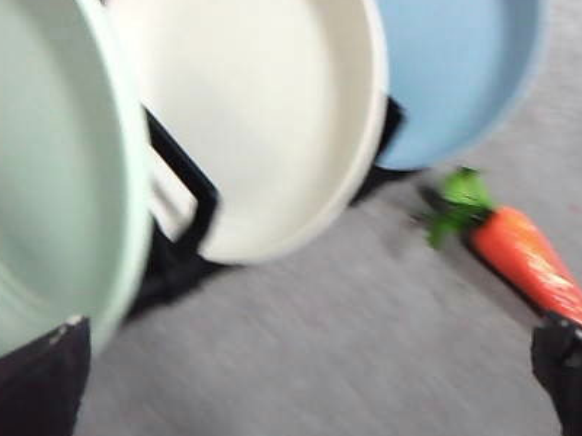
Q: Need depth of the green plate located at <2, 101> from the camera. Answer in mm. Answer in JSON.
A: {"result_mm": 322}
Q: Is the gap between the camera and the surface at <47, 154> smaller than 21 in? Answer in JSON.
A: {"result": true}
